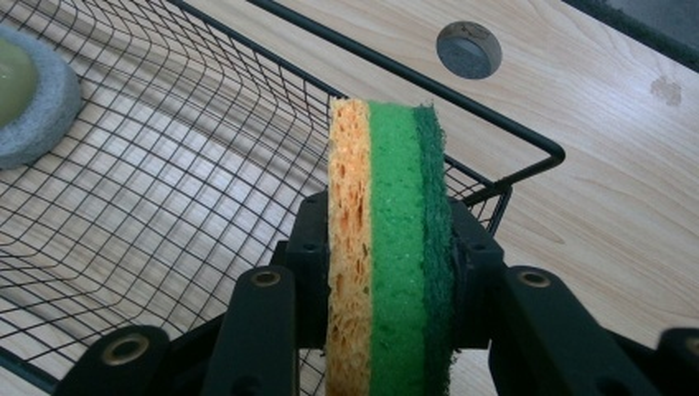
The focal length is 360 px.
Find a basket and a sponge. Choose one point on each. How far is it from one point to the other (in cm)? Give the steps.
Basket: pixel (149, 210), depth ≈ 20.7 cm
Sponge: pixel (389, 216), depth ≈ 7.9 cm
Gap across the image ≈ 12.5 cm
Depth gap = 20.7 - 7.9 = 12.8 cm
Total distance = sqrt(gap across the image^2 + depth gap^2) = sqrt(12.5^2 + 12.8^2) = 17.9 cm
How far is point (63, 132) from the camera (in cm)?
20.9
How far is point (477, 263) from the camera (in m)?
0.076
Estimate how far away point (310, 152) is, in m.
0.225
